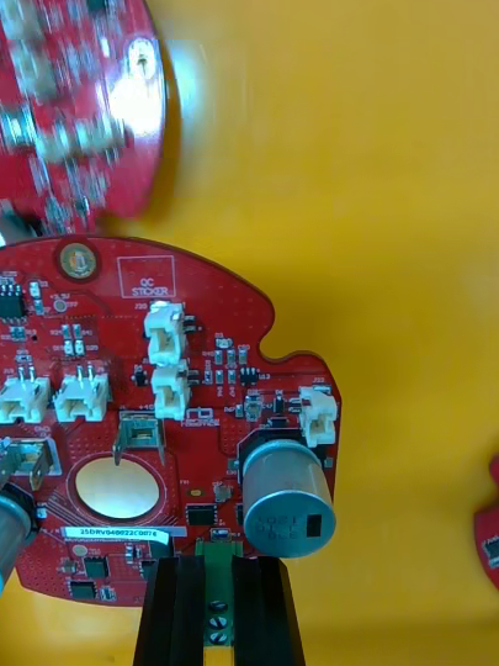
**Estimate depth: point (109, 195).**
0.115 meters.

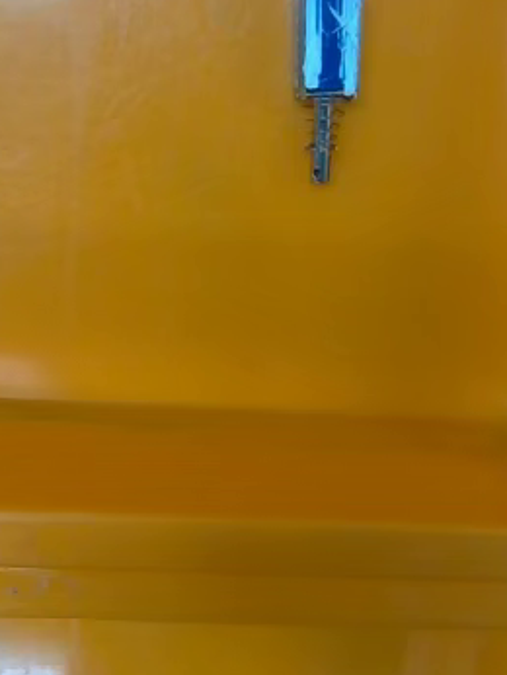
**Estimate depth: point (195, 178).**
0.225 meters.

